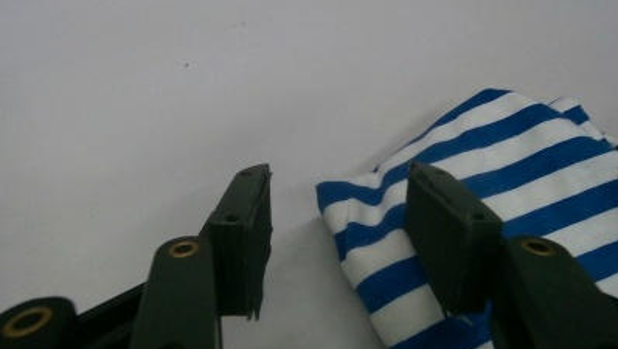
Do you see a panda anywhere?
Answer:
no
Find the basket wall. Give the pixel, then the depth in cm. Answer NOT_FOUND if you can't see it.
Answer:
NOT_FOUND
Where in the image do you see a striped cloth, and how far from the camera (in cm)? Answer NOT_FOUND if you can't see it.
Answer:
column 520, row 188, 12.4 cm
